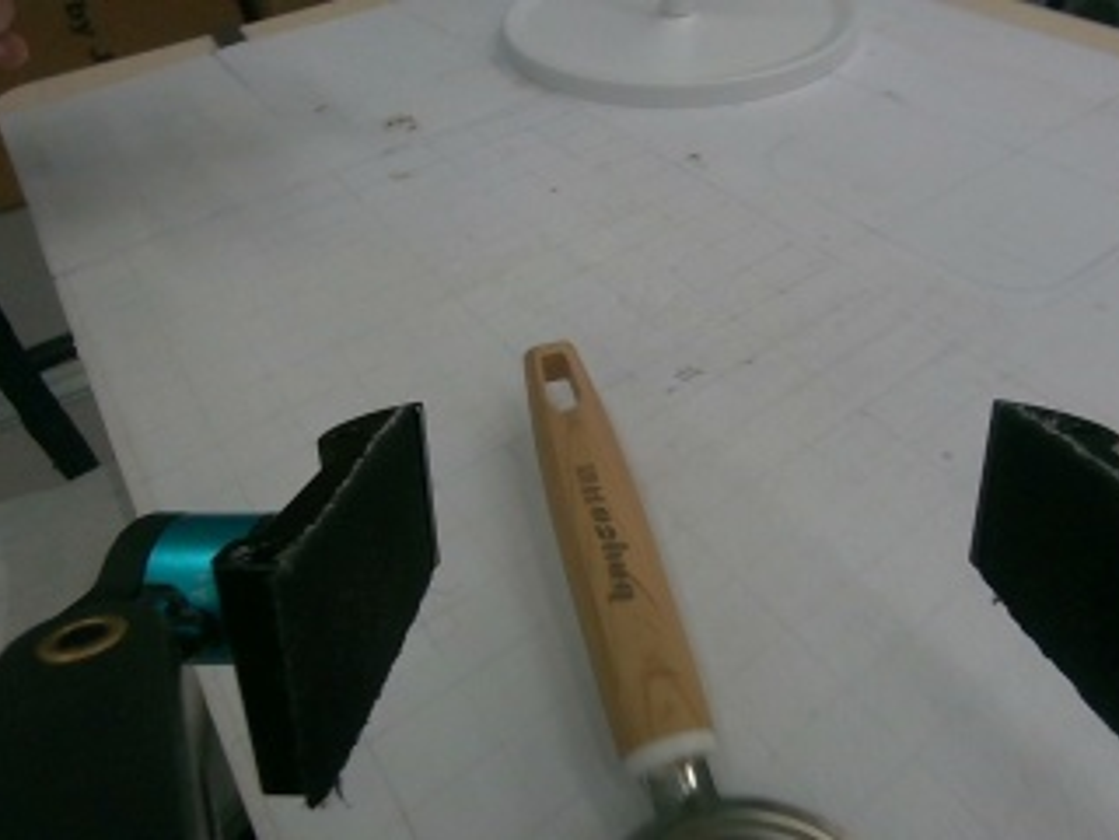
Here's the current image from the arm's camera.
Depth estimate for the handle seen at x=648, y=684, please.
16.2 centimeters

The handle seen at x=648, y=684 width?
2.1 centimeters

